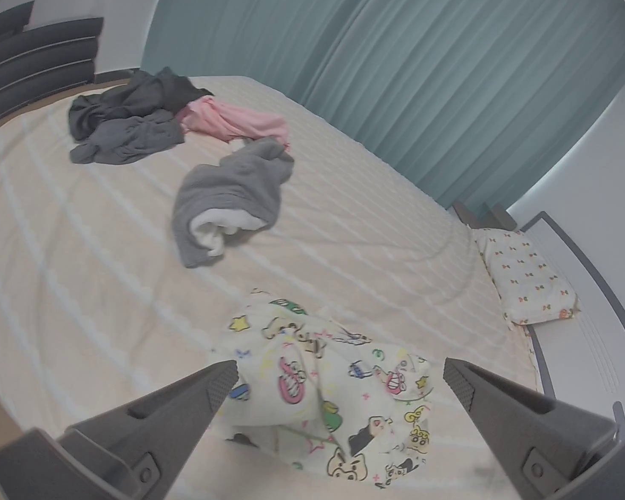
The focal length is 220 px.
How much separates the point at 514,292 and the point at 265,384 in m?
1.045

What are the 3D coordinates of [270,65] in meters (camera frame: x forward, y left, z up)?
(1.219, 0.314, 1.235)

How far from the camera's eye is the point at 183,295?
262 millimetres

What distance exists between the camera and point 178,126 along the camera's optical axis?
16.49 inches

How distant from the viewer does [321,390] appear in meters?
0.200

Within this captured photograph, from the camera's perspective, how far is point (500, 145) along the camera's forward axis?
1.089 meters

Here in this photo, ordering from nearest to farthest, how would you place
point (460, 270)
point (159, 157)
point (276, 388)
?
1. point (276, 388)
2. point (159, 157)
3. point (460, 270)

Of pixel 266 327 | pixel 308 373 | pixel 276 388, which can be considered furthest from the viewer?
pixel 266 327

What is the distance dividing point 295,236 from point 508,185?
1767mm

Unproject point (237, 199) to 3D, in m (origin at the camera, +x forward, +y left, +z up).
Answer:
(0.304, 0.108, 0.072)

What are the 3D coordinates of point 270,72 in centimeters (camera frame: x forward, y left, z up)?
(124.9, 31.7, 119.9)

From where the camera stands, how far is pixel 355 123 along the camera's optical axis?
1.325 meters

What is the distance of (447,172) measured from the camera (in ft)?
4.341

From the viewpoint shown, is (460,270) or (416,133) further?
(416,133)

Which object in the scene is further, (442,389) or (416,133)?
(416,133)

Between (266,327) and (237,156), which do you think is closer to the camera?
(266,327)

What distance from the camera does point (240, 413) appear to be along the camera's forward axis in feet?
0.537

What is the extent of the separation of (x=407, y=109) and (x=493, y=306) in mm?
1232

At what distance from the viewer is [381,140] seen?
134.2cm

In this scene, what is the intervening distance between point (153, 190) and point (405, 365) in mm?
502

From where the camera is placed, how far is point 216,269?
12.17 inches

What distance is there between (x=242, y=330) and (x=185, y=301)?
9.4 centimetres

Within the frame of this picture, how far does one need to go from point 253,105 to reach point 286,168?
20.46 inches
